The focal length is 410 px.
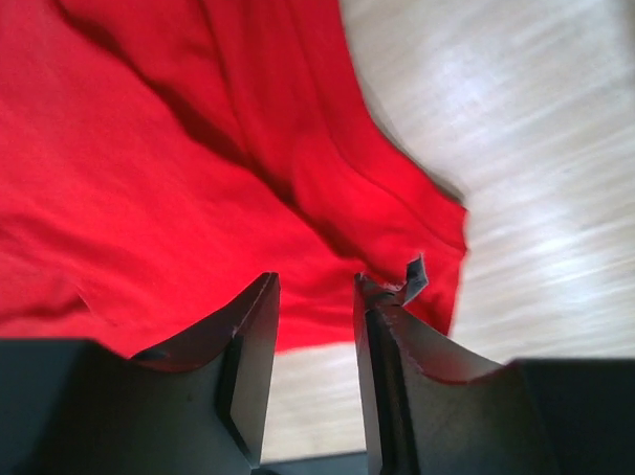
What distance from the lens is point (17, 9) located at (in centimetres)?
17.5

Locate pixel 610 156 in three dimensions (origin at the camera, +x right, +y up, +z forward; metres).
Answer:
(0.131, 0.036, 0.180)

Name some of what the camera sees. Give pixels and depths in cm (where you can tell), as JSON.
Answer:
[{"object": "small grey scrap", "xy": [414, 278]}, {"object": "red t-shirt", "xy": [141, 173], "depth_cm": 22.6}]

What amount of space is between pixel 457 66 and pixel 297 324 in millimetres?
196

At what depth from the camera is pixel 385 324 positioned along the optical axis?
0.318 ft

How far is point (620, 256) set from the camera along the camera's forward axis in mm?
217

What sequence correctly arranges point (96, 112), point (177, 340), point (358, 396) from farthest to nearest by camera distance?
point (358, 396) > point (96, 112) > point (177, 340)

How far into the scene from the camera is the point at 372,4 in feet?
0.51

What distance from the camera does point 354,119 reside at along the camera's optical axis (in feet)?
0.61

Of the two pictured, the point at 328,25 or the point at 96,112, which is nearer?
the point at 328,25

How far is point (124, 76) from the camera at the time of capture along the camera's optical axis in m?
0.19

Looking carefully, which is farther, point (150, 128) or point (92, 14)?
point (150, 128)

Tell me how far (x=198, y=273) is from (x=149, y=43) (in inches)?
5.81

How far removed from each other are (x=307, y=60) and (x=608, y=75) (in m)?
0.12

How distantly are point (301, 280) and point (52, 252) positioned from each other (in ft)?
0.54

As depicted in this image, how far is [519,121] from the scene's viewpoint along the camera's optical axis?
0.578 ft

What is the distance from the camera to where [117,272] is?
11.01 inches

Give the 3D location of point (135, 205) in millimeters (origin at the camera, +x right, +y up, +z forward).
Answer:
(-107, 19, 243)
